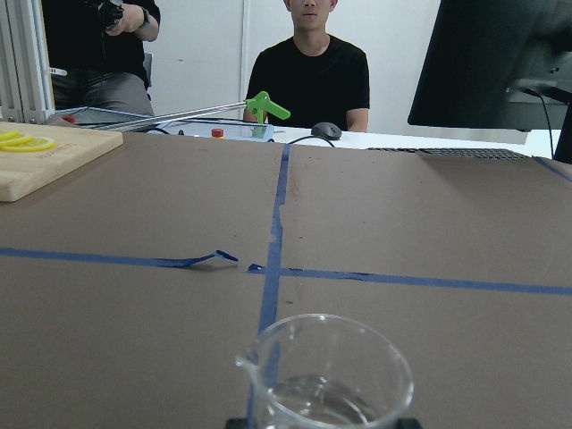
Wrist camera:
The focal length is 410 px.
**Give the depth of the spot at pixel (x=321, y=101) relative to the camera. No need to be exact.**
About 161 centimeters from the camera.

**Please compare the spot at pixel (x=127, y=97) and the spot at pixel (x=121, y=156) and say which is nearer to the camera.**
The spot at pixel (x=121, y=156) is closest.

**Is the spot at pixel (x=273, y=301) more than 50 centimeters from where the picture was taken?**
no

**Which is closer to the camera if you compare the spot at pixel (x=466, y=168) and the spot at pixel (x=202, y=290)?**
Pretty sure it's the spot at pixel (x=202, y=290).

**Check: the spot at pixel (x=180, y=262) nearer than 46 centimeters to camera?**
yes

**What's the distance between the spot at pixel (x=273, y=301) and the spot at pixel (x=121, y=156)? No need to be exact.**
Approximately 36 centimeters.

